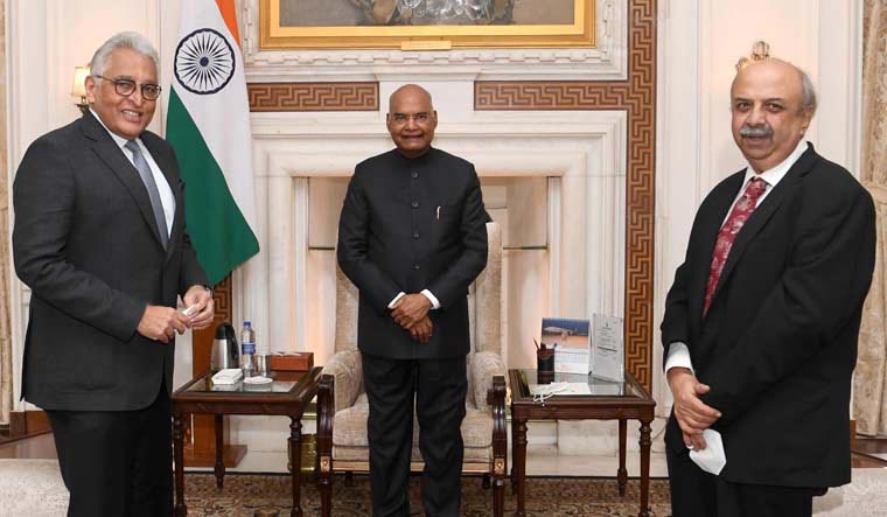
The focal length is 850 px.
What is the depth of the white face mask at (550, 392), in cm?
341.0
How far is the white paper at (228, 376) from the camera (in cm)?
350.4
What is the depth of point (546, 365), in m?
3.664
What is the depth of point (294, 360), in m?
3.771
